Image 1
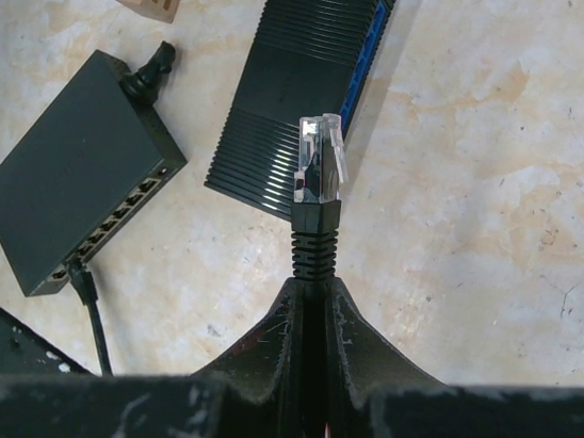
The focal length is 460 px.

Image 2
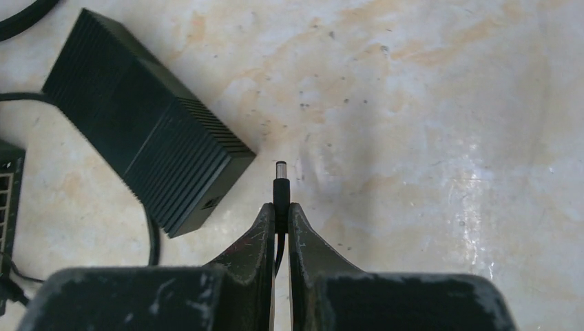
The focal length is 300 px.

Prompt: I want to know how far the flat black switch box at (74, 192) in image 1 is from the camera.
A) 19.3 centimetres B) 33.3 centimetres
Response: B

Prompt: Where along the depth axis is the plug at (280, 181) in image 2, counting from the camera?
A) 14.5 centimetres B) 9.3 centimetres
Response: A

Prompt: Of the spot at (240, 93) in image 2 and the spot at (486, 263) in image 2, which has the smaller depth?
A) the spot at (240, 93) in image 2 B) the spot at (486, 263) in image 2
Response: B

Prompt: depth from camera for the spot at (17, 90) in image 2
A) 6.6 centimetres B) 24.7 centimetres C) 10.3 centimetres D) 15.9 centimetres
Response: B

